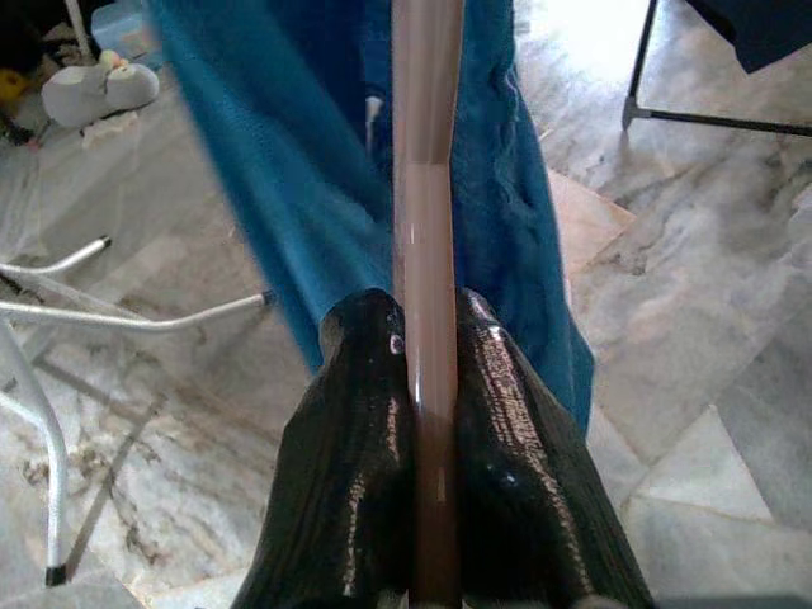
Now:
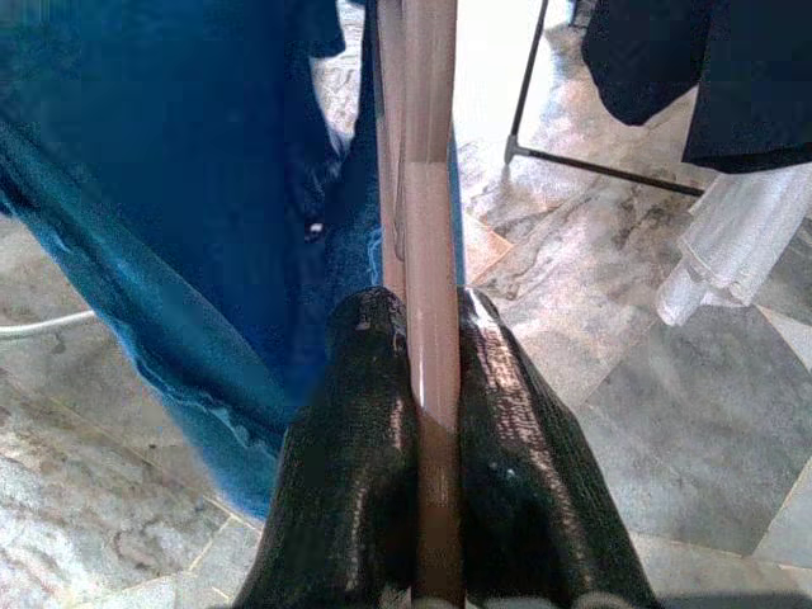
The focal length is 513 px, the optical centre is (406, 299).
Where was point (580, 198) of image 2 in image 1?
[713, 159]
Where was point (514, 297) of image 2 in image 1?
[642, 272]
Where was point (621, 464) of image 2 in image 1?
[781, 453]
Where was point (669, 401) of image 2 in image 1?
out of view
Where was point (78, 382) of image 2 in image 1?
[219, 371]
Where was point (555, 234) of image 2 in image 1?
[685, 201]
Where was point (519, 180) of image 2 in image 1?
[640, 146]
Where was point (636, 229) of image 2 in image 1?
[786, 187]
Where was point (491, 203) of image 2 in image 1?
[609, 173]
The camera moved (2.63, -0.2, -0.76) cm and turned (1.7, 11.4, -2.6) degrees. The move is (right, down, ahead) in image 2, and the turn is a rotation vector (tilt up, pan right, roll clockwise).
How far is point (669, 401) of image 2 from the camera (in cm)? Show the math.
Same point in image 1: out of view, so can't triangulate
Estimated depth ≈ 86.7 cm
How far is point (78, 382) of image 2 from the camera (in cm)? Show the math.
Same point in image 1: (219, 371)
Lens distortion: small
Without the rotation = (219, 371) rotated by (-1.7, -11.4, 2.6) degrees = (87, 383)
Shift in x = 87 − 78 = 9 px, too small to triangulate
Estimated depth ≈ 91.7 cm
